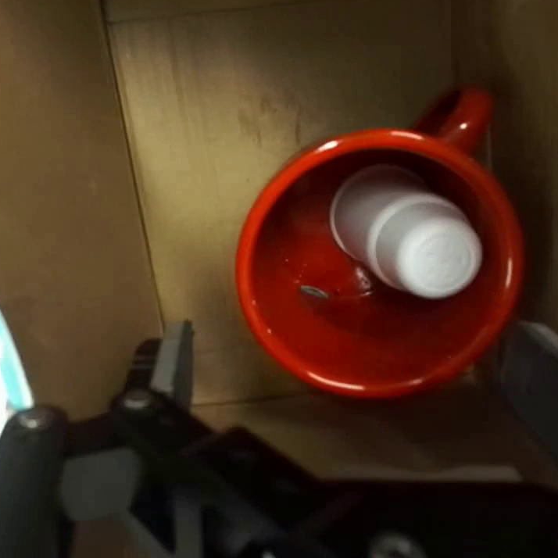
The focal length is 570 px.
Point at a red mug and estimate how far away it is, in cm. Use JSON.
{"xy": [341, 349], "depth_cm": 22.2}
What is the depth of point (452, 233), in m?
0.182
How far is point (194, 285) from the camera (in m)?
0.282
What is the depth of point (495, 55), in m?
0.218
